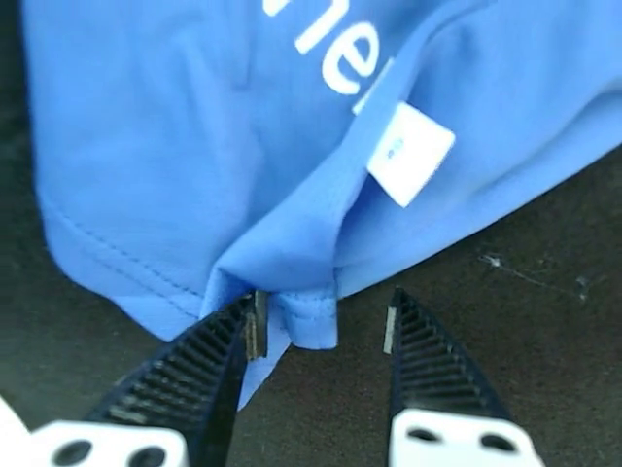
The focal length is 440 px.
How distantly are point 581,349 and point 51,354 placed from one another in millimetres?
182

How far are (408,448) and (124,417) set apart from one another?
5.0 cm

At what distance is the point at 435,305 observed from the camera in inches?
5.64

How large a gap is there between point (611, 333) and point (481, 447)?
4.24 inches

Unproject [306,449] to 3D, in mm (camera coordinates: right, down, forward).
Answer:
(-2, 83, 170)

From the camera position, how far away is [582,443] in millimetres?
175

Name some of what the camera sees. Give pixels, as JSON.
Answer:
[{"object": "white tag", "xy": [409, 153]}]

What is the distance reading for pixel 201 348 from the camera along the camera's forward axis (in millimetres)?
98

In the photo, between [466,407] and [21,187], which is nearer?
[466,407]

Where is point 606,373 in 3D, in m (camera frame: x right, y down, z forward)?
(0.107, 0.050, 0.158)

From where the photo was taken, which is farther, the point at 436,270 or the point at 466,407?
the point at 436,270

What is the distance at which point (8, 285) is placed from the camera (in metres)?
0.14

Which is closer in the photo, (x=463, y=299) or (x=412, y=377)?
(x=412, y=377)

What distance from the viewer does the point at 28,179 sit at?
12.2cm

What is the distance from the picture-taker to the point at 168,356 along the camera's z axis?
0.310ft

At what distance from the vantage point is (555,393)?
16.2cm

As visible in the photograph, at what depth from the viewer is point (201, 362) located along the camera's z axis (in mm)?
94
